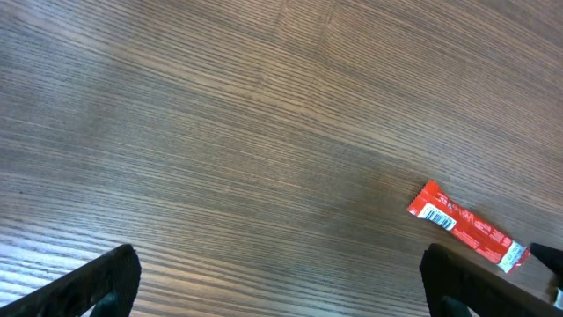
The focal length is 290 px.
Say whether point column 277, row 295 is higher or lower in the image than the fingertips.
lower
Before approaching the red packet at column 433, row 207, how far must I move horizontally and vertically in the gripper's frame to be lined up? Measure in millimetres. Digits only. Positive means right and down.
138, 80
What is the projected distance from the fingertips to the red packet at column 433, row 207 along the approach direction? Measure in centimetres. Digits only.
14
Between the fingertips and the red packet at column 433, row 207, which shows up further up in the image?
the red packet at column 433, row 207
